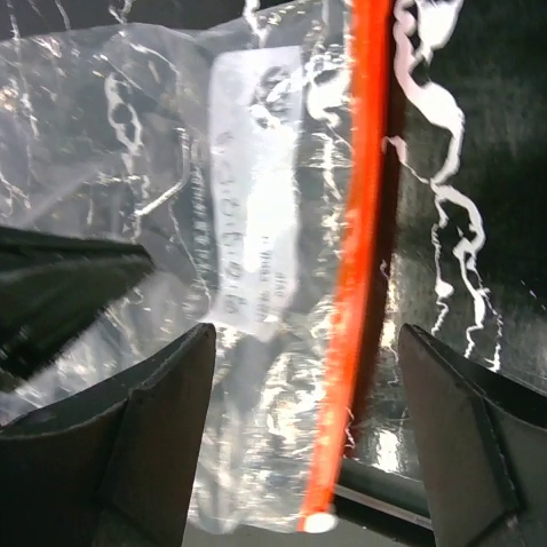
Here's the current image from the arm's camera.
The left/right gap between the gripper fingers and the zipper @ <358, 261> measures 2.2 cm right.
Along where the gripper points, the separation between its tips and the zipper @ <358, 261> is 4.5 cm.
